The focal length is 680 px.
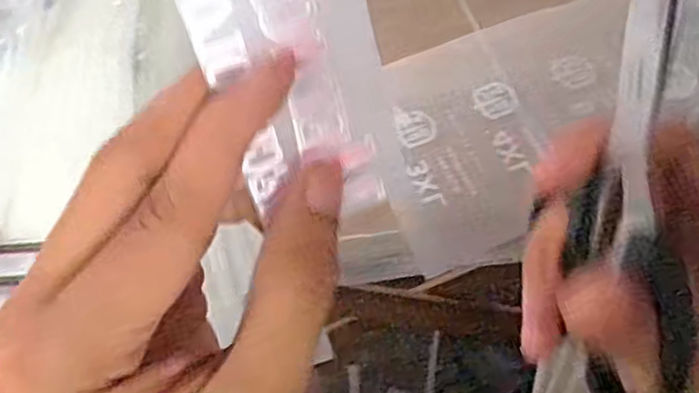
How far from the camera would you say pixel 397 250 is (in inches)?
12.66

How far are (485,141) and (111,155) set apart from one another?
0.223 metres

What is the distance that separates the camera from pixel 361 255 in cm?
32.3

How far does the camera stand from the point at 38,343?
5.76 inches

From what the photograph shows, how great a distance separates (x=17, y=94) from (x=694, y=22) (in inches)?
14.52

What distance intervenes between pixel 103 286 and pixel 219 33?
62 mm

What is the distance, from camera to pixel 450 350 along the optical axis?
0.314 meters

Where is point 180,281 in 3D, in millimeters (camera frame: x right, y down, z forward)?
(-38, 19, 153)

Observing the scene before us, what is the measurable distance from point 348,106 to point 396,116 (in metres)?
0.180

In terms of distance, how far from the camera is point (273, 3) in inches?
6.00

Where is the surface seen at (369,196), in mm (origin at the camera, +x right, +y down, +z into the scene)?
(10, 0, 330)

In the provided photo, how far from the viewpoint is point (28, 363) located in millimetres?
146

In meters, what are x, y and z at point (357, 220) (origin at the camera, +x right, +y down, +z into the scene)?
(0.004, 0.011, 0.328)

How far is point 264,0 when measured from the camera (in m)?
0.152

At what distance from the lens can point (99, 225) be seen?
0.504 ft

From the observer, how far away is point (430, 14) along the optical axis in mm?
379
